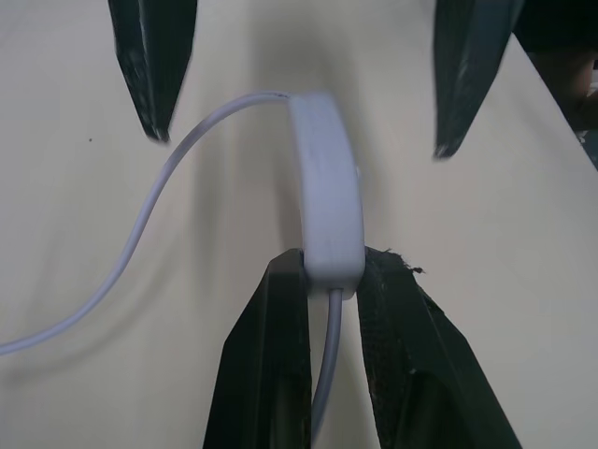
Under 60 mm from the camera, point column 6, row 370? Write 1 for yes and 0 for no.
0
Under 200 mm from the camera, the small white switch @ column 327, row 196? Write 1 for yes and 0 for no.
1
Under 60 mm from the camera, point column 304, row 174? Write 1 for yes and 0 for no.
0
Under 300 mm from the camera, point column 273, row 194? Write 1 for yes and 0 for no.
1
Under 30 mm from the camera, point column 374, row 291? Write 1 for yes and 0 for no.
0
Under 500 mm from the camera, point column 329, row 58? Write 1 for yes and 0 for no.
1
